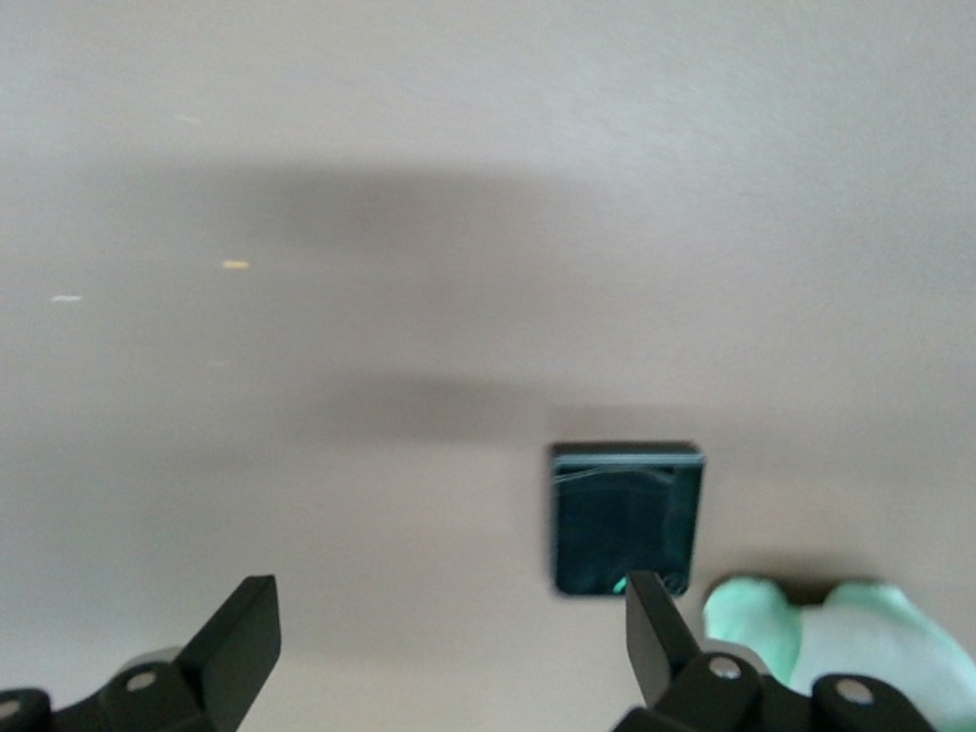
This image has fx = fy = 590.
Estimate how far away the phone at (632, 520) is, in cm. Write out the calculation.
Physical size: about 7.0 cm
Edges: (549, 520), (696, 520)
Size in pixels = 696 - 549 = 147 px
Distance = focal length * physical size / size in pixels = 590 * 7.0 / 147 = 28.1 cm
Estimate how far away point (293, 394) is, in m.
0.281
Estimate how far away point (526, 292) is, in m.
0.261
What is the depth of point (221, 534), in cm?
30.9
